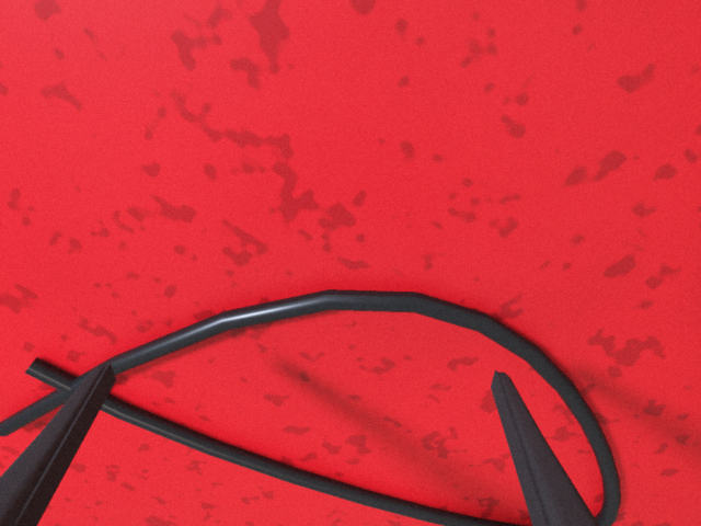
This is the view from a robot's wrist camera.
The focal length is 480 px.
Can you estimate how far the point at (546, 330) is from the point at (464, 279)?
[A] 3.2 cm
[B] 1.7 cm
A
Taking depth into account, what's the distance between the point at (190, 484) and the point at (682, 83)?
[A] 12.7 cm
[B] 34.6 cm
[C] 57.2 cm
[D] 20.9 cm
D
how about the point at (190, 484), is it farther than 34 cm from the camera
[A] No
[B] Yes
A
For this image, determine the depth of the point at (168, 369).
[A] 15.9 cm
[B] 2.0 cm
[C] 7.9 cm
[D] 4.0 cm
A
